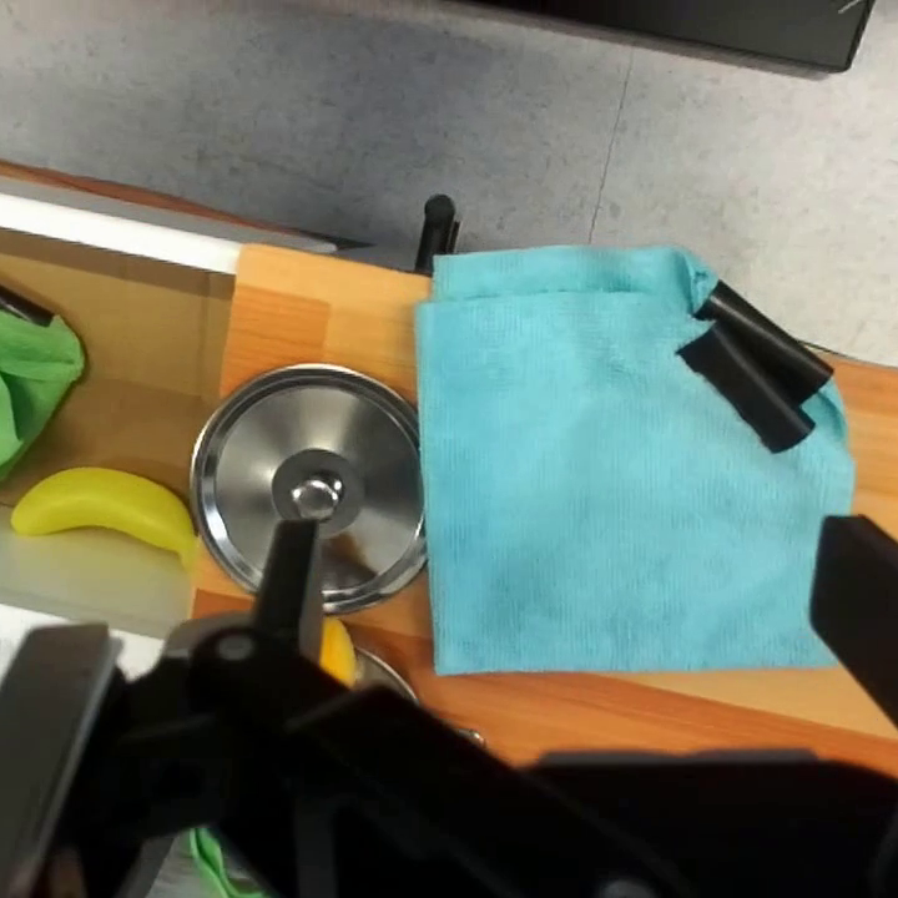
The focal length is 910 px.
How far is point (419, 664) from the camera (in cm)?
37.1
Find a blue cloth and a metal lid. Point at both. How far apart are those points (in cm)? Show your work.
Blue cloth: pixel (619, 498), depth ≈ 34.4 cm
Metal lid: pixel (312, 437), depth ≈ 35.5 cm
Offset in the image plane ≈ 11.9 cm
Depth offset = 35.5 - 34.4 = 1.1 cm
Straight-line distance = √(offset in the image plane² + depth offset²) = √(11.9² + 1.1²) = 12.0 cm
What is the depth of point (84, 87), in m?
0.938
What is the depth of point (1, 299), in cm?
43.8
